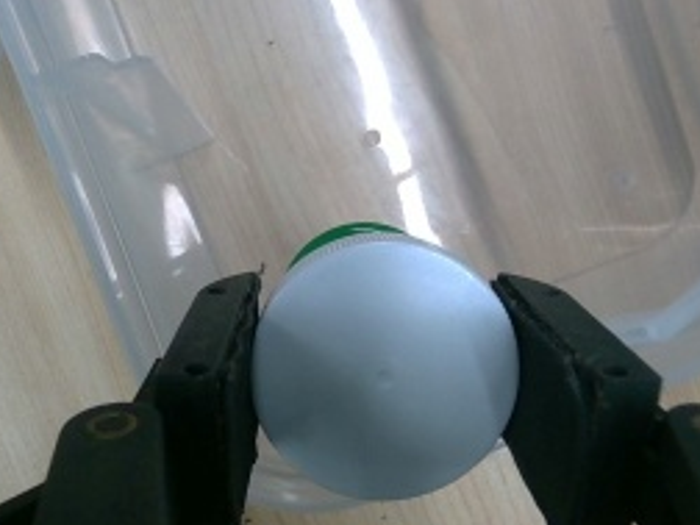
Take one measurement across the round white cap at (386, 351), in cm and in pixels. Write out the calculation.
Physical size ≈ 3.8 cm
Endpoints: (386, 237), (386, 498)
Apparent size = 498 - 237 = 261 px
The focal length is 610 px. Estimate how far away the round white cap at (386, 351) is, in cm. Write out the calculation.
Depth = focal length × physical size / apparent size = 610 × 3.8 / 261 = 8.9 cm
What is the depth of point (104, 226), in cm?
21.5
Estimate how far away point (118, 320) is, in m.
0.217
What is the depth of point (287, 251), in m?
0.217
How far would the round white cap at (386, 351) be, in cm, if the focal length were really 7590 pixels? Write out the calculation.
Depth = focal length × physical size / apparent size = 7590 × 3.8 / 261 = 110.5 cm
